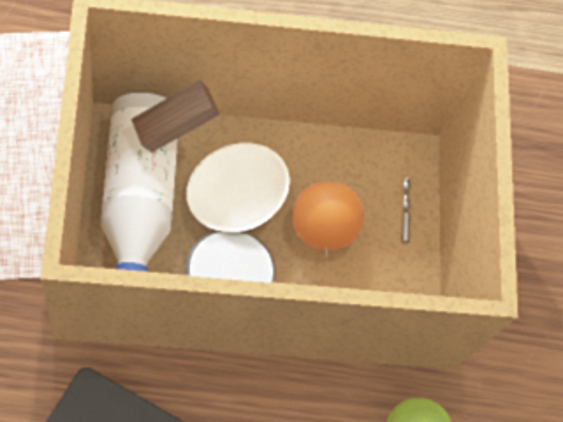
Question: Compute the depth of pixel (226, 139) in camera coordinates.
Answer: 1047 millimetres

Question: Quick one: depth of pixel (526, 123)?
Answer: 1110 millimetres

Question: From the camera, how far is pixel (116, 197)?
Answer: 942 millimetres

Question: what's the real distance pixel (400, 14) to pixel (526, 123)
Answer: 1205 millimetres

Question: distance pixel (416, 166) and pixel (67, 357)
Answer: 400 millimetres

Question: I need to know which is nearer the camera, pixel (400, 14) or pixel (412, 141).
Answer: Pixel (412, 141)

